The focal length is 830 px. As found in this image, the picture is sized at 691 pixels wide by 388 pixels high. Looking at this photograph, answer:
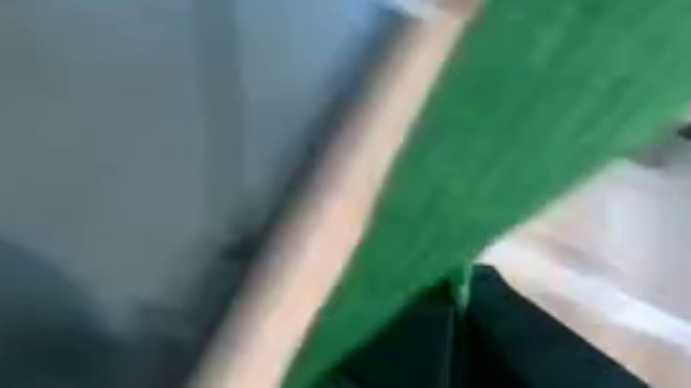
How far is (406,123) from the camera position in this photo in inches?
15.95

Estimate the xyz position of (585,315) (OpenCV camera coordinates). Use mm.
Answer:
(93, 47, 321)

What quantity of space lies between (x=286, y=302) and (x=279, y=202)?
0.056 meters

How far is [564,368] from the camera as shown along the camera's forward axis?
0.248 ft

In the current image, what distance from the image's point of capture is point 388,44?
450 mm

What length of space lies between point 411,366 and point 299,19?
1.355 feet

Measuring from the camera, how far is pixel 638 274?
1.094 ft

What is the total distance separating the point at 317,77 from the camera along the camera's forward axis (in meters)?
0.431

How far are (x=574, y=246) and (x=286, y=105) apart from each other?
0.523 feet

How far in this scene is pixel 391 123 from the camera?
1.327 ft

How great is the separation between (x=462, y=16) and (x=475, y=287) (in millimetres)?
387

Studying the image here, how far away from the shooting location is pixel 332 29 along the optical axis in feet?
1.519

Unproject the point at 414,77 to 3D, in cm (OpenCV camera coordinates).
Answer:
(3.6, -6.0, 42.8)

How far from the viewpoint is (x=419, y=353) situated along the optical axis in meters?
0.079

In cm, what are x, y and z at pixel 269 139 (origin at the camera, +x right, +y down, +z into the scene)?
(-3.6, -2.7, 40.1)

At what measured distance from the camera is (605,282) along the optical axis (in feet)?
1.086

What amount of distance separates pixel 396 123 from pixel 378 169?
0.113ft

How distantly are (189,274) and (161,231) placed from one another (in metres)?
0.033
